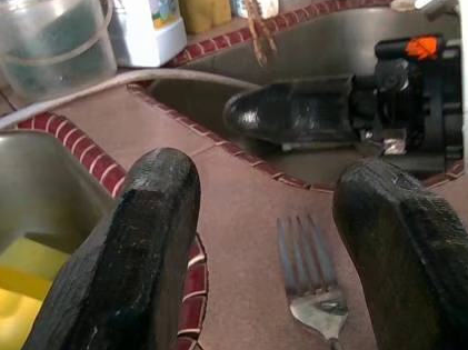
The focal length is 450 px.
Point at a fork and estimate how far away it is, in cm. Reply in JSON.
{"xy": [315, 291], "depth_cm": 19.9}
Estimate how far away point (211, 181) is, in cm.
28.6
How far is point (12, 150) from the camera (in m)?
0.41
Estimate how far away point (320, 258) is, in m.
0.22
